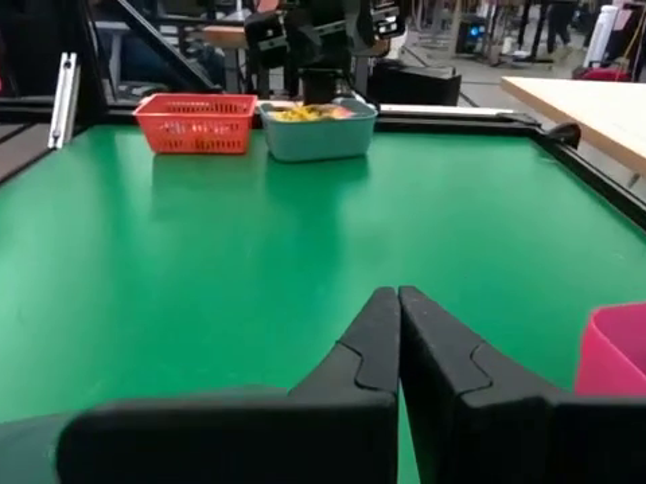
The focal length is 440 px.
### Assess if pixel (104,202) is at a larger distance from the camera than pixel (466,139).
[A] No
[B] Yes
[A] No

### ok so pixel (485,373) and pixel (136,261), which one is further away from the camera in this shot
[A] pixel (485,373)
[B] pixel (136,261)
[B] pixel (136,261)

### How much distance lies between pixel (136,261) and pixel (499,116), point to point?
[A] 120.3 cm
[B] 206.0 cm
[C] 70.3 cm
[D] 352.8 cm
[C] 70.3 cm

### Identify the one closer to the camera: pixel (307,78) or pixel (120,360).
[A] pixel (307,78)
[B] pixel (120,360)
[B] pixel (120,360)

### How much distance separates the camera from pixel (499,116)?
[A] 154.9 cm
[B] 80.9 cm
[B] 80.9 cm

